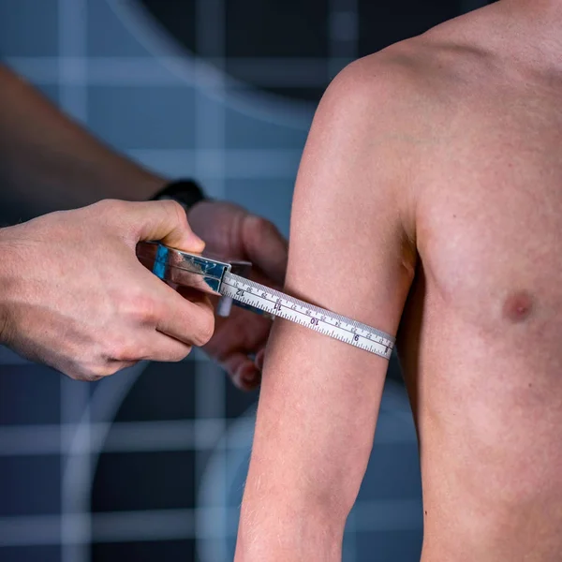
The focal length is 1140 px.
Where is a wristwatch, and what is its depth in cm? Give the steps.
Location: (182, 193)
Opposite edges: (156, 193), (209, 198)
Apparent span = √((209 - 156)² + (198 - 193)²) = 53 px
Physical span ≈ 4.1 cm
Distance from the camera = focal length · physical span / apparent span = 1140 · 4.1 / 53 = 88.2 cm
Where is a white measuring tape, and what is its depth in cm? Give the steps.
Location: (258, 295)
Opposite edges: (137, 246), (391, 347)
Apparent span = √((391 - 137)² + (347 - 246)²) = 273 px
Physical span ≈ 16.4 cm
Distance from the camera = focal length · physical span / apparent span = 1140 · 16.4 / 273 = 68.5 cm
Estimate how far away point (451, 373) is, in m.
0.66
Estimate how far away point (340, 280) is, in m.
0.66
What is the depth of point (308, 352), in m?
0.67
